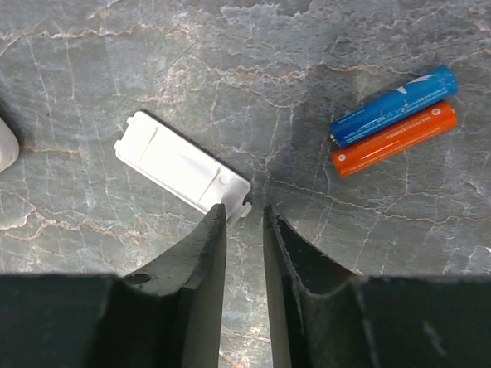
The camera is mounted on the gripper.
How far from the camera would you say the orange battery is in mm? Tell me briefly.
Its depth is about 120 millimeters.
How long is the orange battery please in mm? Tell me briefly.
It's about 42 millimeters long.
